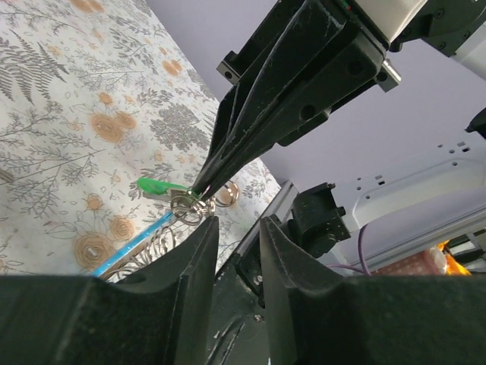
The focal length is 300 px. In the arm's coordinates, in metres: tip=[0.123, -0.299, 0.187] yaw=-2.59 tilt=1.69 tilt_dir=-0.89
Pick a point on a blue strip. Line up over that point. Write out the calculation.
Blue strip: pixel (124, 251)
Spot straight below the gripper: (66, 329)
Gap right in the picture: about 0.008 m
Gap up in the picture: about 0.062 m
Picture right, in the arm's axes = (cos(yaw), sin(yaw)) = (cos(-2.59), sin(-2.59)) = (-0.852, -0.524)
Picture up, in the arm's axes = (-sin(yaw), cos(yaw)) = (0.524, -0.852)
Move = gap right * picture right + gap up * picture up = 0.008 * (-0.852, -0.524) + 0.062 * (0.524, -0.852) = (0.026, -0.057) m
New position = tip + move = (0.123, -0.299) + (0.026, -0.057) = (0.149, -0.356) m
Length of the move = sqrt(0.026^2 + (-0.057)^2) = 0.063 m
Lined up already (within 0.02 m)? 0.063 >= 0.02, so no
